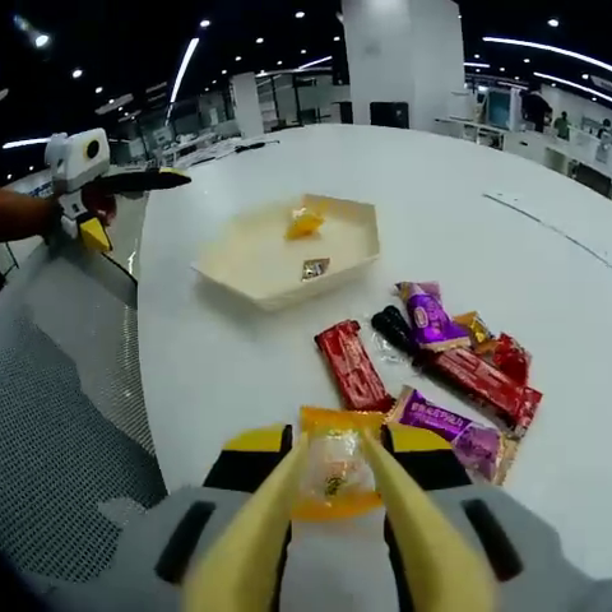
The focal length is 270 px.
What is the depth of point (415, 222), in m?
0.343
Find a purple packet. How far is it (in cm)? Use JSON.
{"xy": [429, 316], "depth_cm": 19.4}
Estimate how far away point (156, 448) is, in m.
0.149
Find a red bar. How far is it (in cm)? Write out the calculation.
Location: (347, 364)
Opposite edges: (334, 379), (371, 363)
Size in the image = sqrt((371 - 334)**2 + (379 - 363)**2) = 40 px
Actual size ~ 2.7 cm
Depth = focal length * actual size / size in the image = 270 * 2.7 / 40 = 18.2 cm
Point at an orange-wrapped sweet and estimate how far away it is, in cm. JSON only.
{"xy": [305, 223], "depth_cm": 31.6}
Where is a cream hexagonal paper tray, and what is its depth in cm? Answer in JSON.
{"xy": [246, 270], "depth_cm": 28.7}
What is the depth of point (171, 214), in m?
0.504
